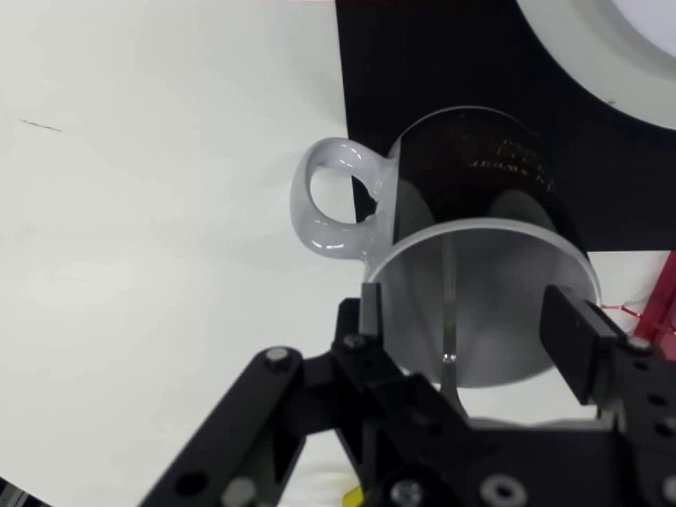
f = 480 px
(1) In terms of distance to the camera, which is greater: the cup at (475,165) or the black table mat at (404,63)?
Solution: That's the black table mat.
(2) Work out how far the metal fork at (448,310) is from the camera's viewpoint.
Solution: 20.5 centimetres from the camera.
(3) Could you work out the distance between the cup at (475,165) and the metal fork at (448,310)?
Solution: I get 6.3 centimetres.
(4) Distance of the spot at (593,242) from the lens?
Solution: I'd estimate 27.1 centimetres.
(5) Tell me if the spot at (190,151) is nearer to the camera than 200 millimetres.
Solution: no
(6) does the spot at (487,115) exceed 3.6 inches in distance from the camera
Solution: yes
